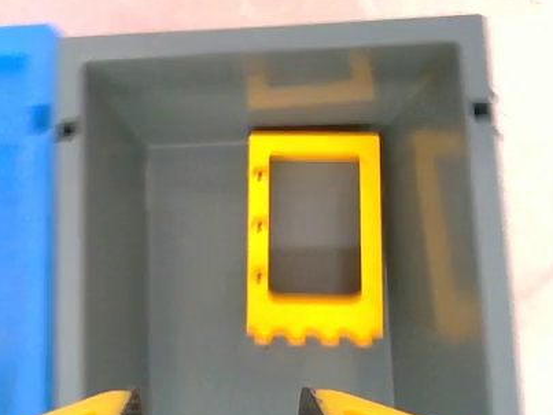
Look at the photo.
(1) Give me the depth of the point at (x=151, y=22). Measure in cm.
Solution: 31.4 centimetres
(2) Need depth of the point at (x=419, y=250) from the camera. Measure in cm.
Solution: 23.9 centimetres
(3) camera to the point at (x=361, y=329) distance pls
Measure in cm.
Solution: 26.2 centimetres
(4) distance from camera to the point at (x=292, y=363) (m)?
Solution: 0.287 metres
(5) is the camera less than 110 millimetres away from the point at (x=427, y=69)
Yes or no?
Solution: No
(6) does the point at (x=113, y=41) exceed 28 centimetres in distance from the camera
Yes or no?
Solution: No
